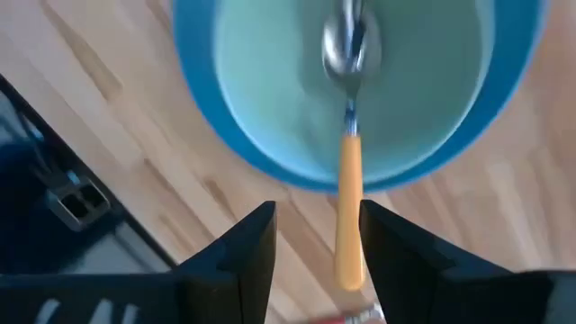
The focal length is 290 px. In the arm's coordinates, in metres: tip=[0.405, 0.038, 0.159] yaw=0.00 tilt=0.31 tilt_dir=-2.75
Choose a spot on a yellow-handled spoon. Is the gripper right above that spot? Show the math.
Yellow-handled spoon: at (351, 39)
Where the gripper would land: (356, 113)
Offset right in the picture ≈ -0.009 m
Offset up in the picture ≈ 0.050 m
Picture right, in the arm's axes = (cos(yaw), sin(yaw)) = (cos(0.00), sin(0.00)) = (1.000, 0.000)
Picture up, in the arm's axes = (-sin(yaw), cos(yaw)) = (0.000, 1.000)
Move = offset right × picture right + offset up × picture up = -0.009 × (1.000, 0.000) + 0.050 × (0.000, 1.000) = (-0.009, 0.050) m
Target = tip + move = (0.405, 0.038) + (-0.009, 0.050) = (0.396, 0.088) m
Length of the move = √((-0.009)² + 0.050²) = 0.051 m
Lined up (within 0.02 m)? 0.051 ≥ 0.02, so no
